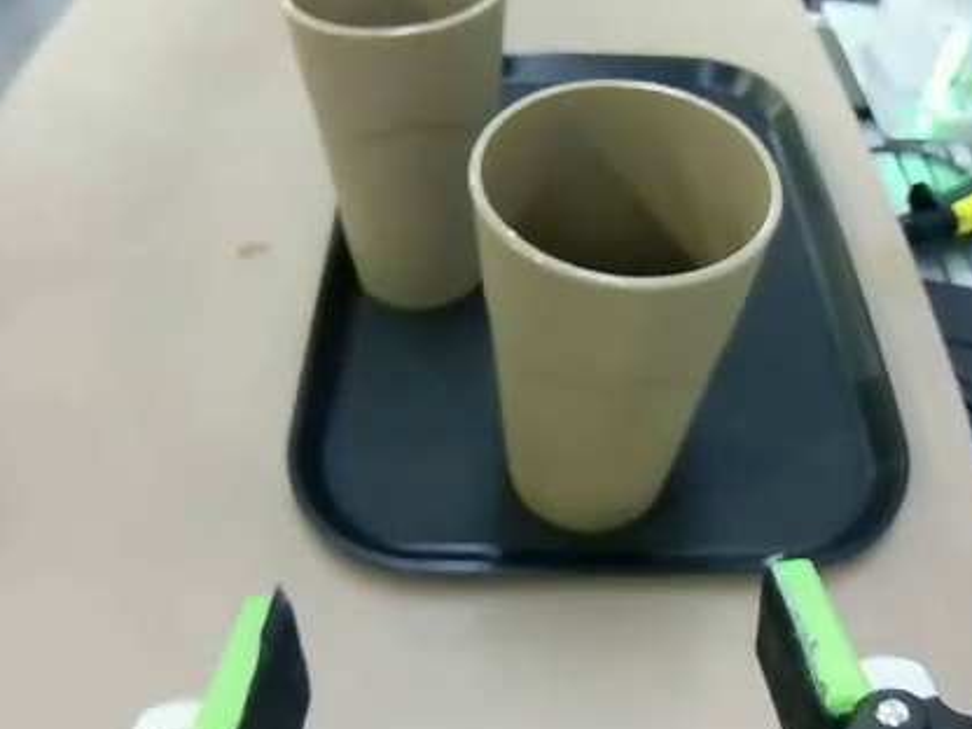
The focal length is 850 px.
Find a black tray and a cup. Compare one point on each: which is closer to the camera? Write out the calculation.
Black tray: at (793, 466), depth ~ 34.4 cm
Cup: at (627, 202), depth ~ 28.2 cm
Depths: 28.2 < 34.4
Closer to the camera: cup
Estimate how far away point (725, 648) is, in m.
0.297
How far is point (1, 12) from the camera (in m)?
2.467
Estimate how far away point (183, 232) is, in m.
0.447
